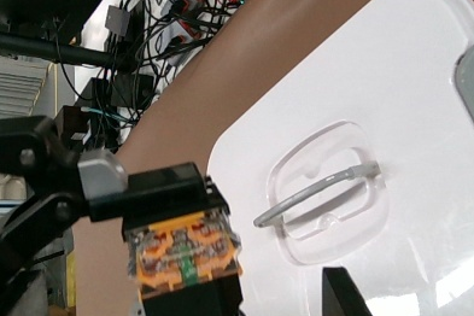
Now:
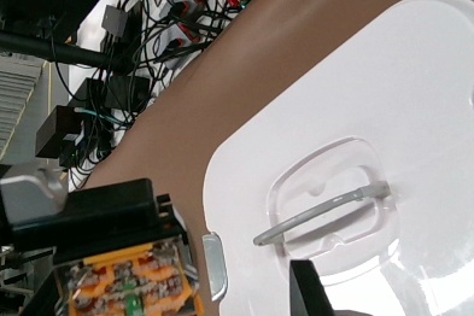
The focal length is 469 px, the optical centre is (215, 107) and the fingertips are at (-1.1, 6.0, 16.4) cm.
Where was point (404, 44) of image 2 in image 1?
[389, 30]
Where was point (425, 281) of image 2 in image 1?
[413, 252]
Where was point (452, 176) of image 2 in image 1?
[436, 152]
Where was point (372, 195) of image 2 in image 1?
[362, 174]
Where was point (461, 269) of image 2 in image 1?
[445, 238]
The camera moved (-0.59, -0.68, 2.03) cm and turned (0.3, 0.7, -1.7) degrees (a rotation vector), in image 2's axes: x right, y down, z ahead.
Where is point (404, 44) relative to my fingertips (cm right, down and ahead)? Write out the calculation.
Match in image 1: (389, 30)
Lens distortion: small
Without the rotation = (389, 30) rotated by (-0.3, -0.7, 1.7) degrees = (385, 38)
Disparity in x = 385 - 404 = -19 px
Pixels from centre = 385 - 215 = 170 px
Depth = (focal length × move right - pixels from centre × move ahead) / disparity = (469 × (-0.59) - 170 × 2.03) / (-19) = (-276.71 - 345.1) / (-19) = -621.81 / (-19) = 32.7 cm
Right of the camera ≈ 13.3 cm
Down from the camera ≈ -4.5 cm
From the fingertips = (right, down, depth) - fingertips = (13.3, -4.5, 32.7) - (-1.1, 6.0, 16.4) = (14.4, -10.5, 16.3) cm
Would closing now pinch that exact spot? no
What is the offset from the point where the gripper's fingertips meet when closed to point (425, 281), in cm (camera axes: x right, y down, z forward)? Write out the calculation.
Match in image 1: (413, 252)
Lens distortion: small
Without the rotation = (413, 252) rotated by (-0.3, -0.7, 1.7) degrees = (402, 260)
Disparity in x = 402 - 425 = -23 px
Pixels from centre = 402 - 215 = 187 px
Depth = (focal length × move right - pixels from centre × move ahead) / disparity = (469 × (-0.59) - 187 × 2.03) / (-23) = (-276.71 - 379.61) / (-23) = -656.32 / (-23) = 28.5 cm
Right of the camera ≈ 13.0 cm
Down from the camera ≈ 10.7 cm
From the fingertips = (right, down, depth) - fingertips = (13.0, 10.7, 28.5) - (-1.1, 6.0, 16.4) = (14.1, 4.7, 12.1) cm
Would closing now pinch that exact spot? no
